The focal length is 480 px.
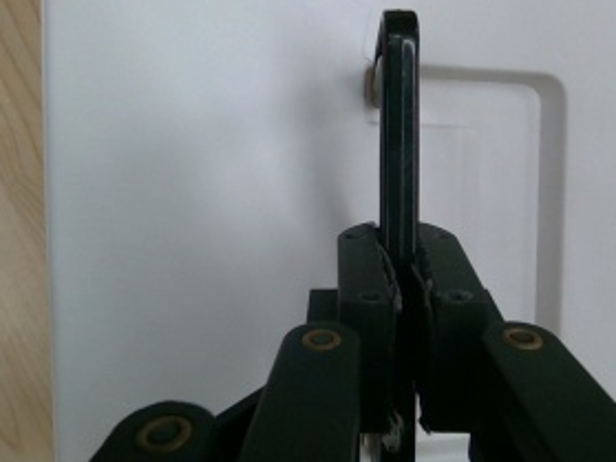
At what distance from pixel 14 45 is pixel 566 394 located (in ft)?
0.824

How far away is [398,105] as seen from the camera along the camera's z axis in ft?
0.297

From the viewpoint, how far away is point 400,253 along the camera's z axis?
0.305ft

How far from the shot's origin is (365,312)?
3.03 inches

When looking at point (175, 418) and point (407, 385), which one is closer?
point (175, 418)

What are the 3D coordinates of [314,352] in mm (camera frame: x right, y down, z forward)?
(1, 18, 70)

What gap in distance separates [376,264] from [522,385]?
0.119 ft

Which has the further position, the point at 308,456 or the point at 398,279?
the point at 398,279

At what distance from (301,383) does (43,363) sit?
20.3 cm

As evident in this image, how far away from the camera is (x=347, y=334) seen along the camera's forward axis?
0.073 metres

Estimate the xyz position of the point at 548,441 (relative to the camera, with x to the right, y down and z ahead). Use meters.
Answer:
(0.027, 0.023, 0.050)

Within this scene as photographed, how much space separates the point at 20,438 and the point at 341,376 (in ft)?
0.720

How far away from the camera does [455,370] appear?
76mm

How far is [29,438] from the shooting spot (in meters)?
0.224

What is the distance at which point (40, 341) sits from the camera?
224mm

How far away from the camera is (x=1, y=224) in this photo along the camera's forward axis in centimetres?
22.2

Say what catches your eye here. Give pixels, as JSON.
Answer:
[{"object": "lid", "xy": [208, 195]}]

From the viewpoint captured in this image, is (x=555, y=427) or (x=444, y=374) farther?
(x=444, y=374)
